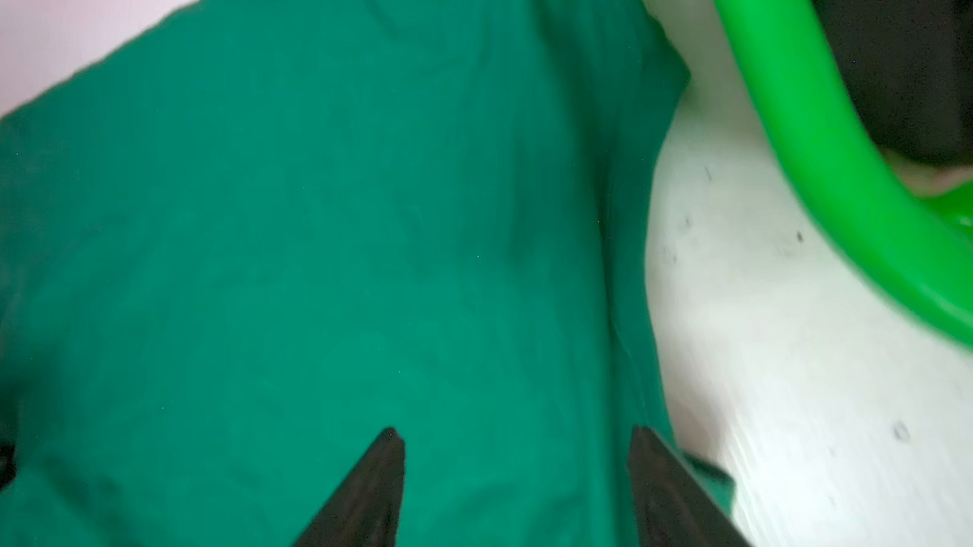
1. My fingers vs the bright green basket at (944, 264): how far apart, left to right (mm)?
right by 76
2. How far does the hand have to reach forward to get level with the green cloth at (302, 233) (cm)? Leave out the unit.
13.3
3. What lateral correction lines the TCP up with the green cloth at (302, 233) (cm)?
left by 11.0
